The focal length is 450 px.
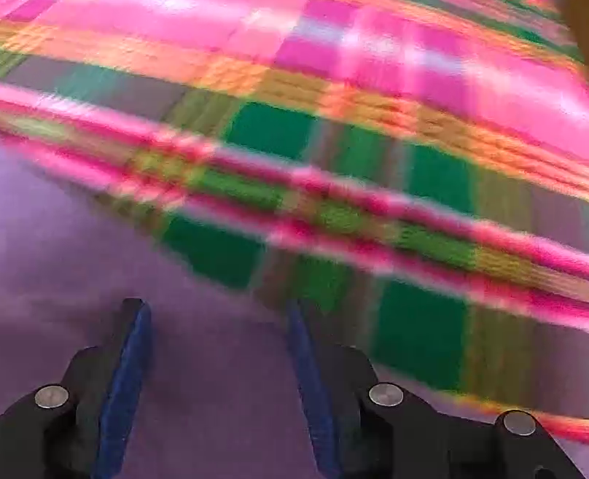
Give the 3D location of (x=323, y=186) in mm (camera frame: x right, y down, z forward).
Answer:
(12, -21, 179)

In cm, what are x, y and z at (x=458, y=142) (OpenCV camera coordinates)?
(8.1, -4.5, 20.5)

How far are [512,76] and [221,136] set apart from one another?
0.195m

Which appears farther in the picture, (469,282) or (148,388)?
(469,282)

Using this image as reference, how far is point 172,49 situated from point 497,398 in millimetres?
227

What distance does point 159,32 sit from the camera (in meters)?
0.233

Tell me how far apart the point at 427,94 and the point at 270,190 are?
0.367 feet

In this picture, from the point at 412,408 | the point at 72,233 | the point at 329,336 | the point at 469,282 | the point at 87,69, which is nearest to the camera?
the point at 412,408

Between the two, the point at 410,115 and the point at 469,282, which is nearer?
the point at 469,282

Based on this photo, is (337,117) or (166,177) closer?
(166,177)

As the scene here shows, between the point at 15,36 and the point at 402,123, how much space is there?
0.788 feet

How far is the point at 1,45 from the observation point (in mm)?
217

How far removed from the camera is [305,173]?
0.181 metres

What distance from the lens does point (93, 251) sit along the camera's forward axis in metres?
0.132

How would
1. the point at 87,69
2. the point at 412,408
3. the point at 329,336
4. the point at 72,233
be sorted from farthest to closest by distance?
1. the point at 87,69
2. the point at 72,233
3. the point at 329,336
4. the point at 412,408

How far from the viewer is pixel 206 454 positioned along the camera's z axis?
4.15 inches

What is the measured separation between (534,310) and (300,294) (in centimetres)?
9.3

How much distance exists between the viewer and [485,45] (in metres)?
0.273

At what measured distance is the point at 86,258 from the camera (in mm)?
131

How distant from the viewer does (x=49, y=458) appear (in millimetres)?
60

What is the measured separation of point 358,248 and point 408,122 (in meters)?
0.082

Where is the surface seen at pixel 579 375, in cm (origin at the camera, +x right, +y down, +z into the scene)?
(11.1, 5.4, 14.2)

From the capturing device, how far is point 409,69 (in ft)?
0.777
